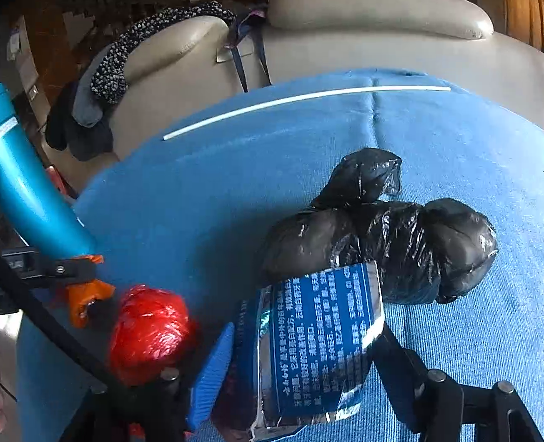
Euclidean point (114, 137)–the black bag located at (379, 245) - 110.0 cm
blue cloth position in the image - (483, 379)
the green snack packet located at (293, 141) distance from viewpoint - green snack packet not found
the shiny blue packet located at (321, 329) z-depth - 9.0 cm
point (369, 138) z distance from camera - 25.7 cm
